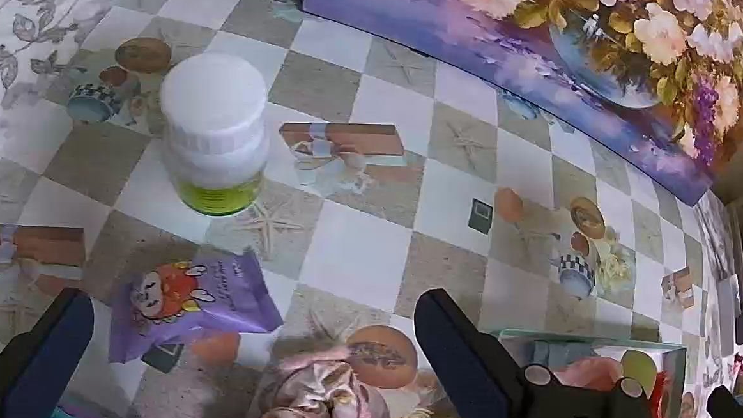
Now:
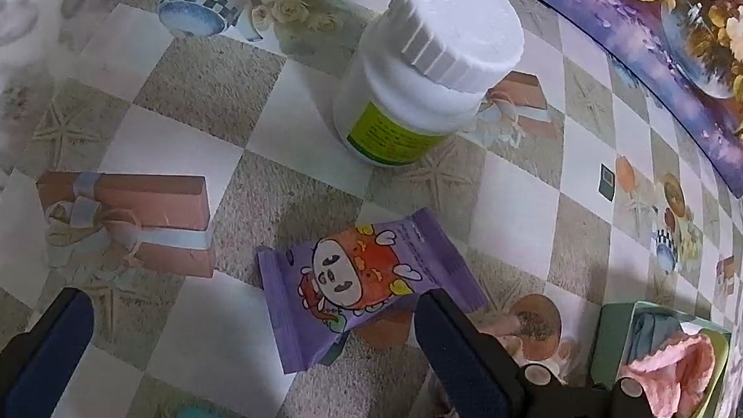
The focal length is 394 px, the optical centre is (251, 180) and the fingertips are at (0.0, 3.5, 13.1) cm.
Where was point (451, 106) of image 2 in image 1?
[217, 167]
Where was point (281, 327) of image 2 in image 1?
[114, 334]
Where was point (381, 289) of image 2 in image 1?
[175, 306]
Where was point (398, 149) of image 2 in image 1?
[208, 203]
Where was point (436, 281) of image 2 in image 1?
[232, 305]
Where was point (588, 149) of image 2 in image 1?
[456, 187]
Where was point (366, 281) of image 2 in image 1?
[167, 299]
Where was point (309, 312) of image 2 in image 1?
[133, 323]
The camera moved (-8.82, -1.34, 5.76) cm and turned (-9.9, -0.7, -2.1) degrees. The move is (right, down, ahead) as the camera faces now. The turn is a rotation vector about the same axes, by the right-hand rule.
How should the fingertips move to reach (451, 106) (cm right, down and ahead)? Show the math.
Same point in image 1: (217, 167)
Lens distortion: too large to triangulate
Depth by eye: about 13.0 cm
Right of the camera: about 7.4 cm
Down from the camera: about -2.7 cm
From the fingertips = (right, down, depth) - fingertips = (7.4, -2.7, 13.0) - (0.0, 3.5, 13.1) = (7.4, -6.2, -0.1) cm
Would the fingertips close on that exact spot? no
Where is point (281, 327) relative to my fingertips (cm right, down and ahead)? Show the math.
Same point in image 1: (114, 334)
Lens distortion: too large to triangulate
Depth by eye: about 15.2 cm
Right of the camera: about 1.2 cm
Down from the camera: about 6.0 cm
From the fingertips = (right, down, depth) - fingertips = (1.2, 6.0, 15.2) - (0.0, 3.5, 13.1) = (1.2, 2.5, 2.1) cm
Would the fingertips close on that exact spot? no
